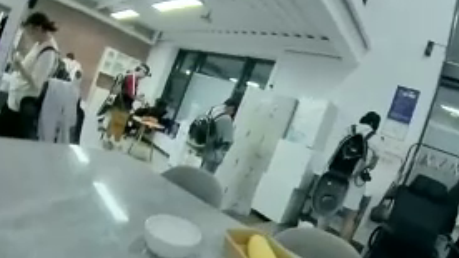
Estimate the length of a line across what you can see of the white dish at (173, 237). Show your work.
True size ~ 9.9 cm
Edges: (143, 238), (202, 238)
Size in pixels = 202 - 143 = 59 px
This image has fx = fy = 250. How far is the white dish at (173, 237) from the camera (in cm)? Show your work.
Depth = focal length * true size / size in pixels = 250 * 9.9 / 59 = 41.9 cm
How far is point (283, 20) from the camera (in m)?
3.432
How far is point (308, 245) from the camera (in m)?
0.648
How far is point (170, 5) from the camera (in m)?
3.200
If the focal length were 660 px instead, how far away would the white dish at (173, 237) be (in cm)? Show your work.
Depth = focal length * true size / size in pixels = 660 * 9.9 / 59 = 110.7 cm
